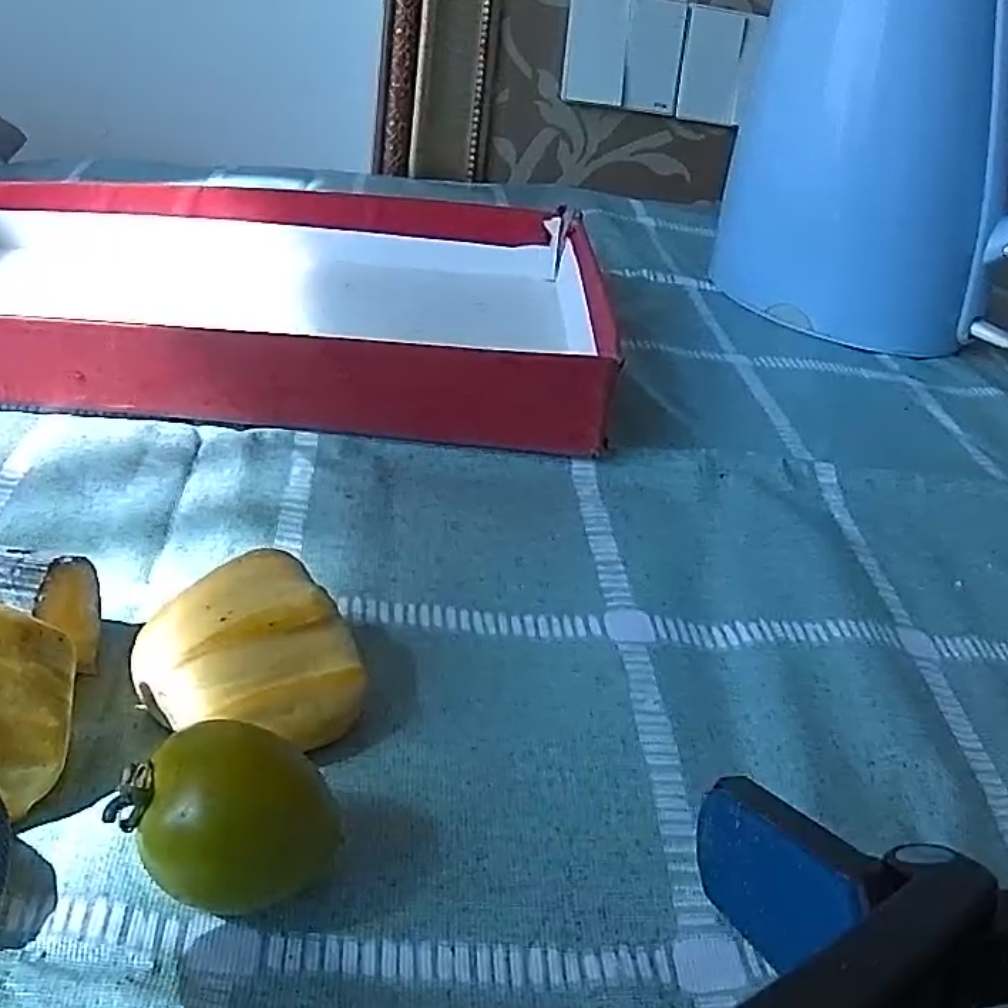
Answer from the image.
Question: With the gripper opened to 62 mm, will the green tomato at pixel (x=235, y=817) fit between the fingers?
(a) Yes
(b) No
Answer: (a) Yes

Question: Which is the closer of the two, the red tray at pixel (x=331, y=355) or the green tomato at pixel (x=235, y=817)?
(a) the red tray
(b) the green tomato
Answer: (b) the green tomato

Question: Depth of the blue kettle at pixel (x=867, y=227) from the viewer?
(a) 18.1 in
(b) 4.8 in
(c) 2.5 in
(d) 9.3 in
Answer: (a) 18.1 in

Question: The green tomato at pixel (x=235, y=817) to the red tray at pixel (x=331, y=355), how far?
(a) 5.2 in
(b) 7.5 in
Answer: (b) 7.5 in

